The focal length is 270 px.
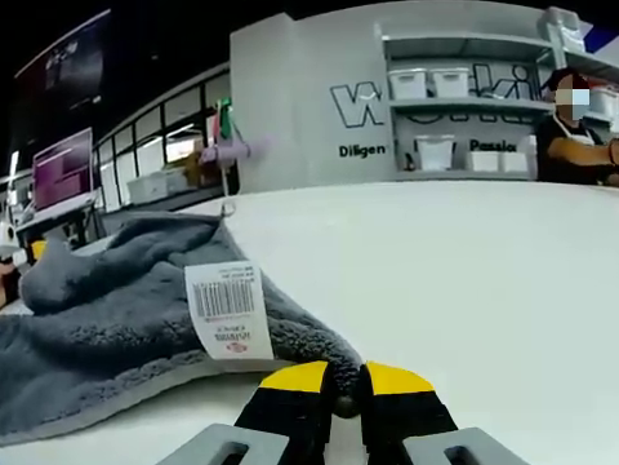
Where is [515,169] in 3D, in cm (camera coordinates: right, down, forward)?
(155.4, -50.2, 161.9)

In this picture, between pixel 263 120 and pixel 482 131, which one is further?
pixel 263 120

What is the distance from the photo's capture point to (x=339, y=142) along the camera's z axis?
8.743 feet

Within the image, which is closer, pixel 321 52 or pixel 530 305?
pixel 530 305

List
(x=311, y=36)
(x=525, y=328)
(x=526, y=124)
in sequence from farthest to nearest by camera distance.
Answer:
(x=311, y=36)
(x=526, y=124)
(x=525, y=328)

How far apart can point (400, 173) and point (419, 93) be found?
2.171 feet

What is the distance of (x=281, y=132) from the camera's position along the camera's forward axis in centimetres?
270.4

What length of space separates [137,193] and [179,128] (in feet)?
7.626

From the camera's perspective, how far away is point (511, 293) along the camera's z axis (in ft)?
0.564

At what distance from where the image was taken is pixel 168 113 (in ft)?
13.174

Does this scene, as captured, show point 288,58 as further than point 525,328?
Yes

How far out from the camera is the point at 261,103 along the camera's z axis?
267.1 cm

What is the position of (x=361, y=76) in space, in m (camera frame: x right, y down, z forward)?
(0.481, -1.567, 2.389)

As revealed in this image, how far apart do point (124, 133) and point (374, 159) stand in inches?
205.15

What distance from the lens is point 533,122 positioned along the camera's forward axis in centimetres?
183.2

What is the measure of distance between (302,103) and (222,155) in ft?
3.346

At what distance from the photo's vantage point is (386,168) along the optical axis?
101.05 inches

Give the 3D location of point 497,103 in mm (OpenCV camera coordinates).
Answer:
(1347, -977, 1502)

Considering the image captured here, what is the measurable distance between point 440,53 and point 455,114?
0.616 metres

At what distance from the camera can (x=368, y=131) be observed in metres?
2.527

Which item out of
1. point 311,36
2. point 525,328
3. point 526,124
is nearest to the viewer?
point 525,328

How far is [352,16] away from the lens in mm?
2213

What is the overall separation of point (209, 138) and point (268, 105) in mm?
1607
